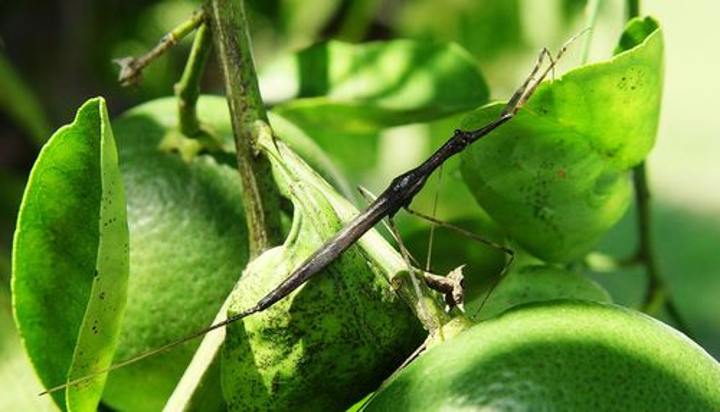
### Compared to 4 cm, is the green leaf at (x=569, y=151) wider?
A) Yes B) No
B)

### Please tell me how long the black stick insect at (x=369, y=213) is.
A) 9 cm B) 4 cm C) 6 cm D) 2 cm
A)

